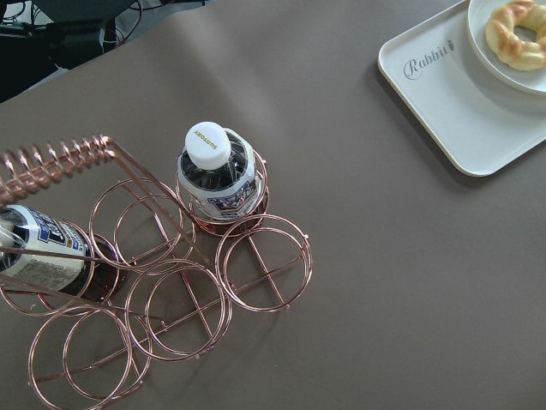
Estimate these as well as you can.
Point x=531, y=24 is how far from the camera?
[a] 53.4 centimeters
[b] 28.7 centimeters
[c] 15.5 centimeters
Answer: a
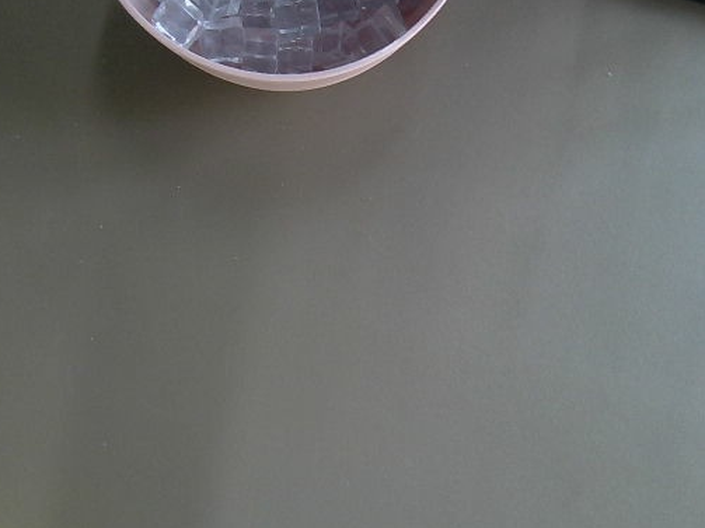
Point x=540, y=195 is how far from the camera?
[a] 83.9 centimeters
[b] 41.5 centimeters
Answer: b
